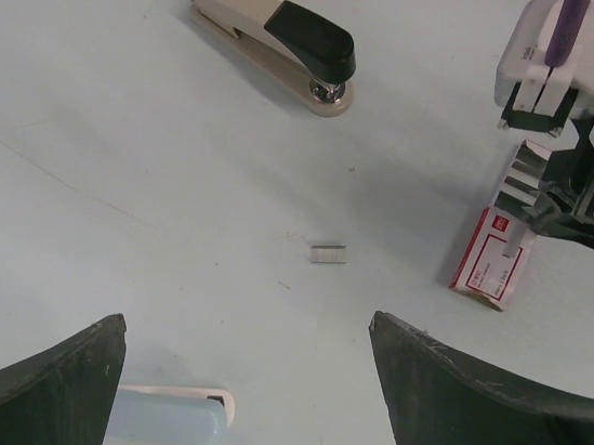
Give the distance from the end effector fingertips to the stapler at x=280, y=43. Give it in cm. A rough figure will do. -> My estimate: 23 centimeters.
